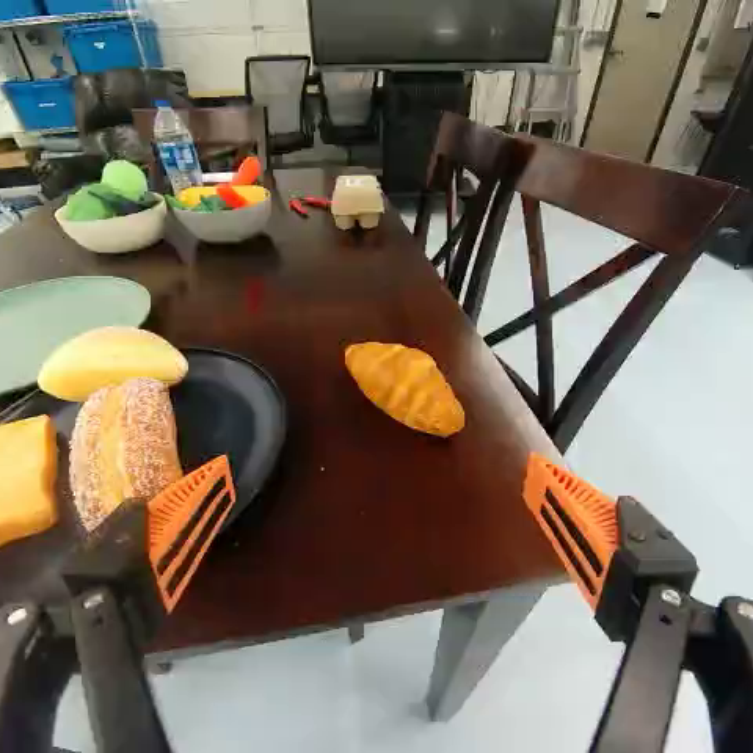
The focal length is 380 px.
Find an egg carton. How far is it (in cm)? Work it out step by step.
Location: (355, 198)
Opposite edges: (331, 202), (383, 202)
Size in the image = 383 - 331 = 52 px
Actual size ≈ 9.4 cm
Depth = focal length * actual size / size in the image = 380 * 9.4 / 52 = 68.7 cm
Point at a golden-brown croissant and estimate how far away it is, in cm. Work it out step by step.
Location: (405, 389)
Opposite edges: (376, 406), (437, 366)
Size in the image = sqrt((437 - 376)^2 + (406 - 366)^2) = 73 px
Actual size ≈ 6.3 cm
Depth = focal length * actual size / size in the image = 380 * 6.3 / 73 = 32.8 cm
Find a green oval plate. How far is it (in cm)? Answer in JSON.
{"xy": [27, 336], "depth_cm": 45.2}
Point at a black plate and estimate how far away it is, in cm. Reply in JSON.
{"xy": [239, 416], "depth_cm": 33.6}
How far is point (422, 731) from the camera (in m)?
0.707
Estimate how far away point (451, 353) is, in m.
0.413
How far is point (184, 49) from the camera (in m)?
2.966
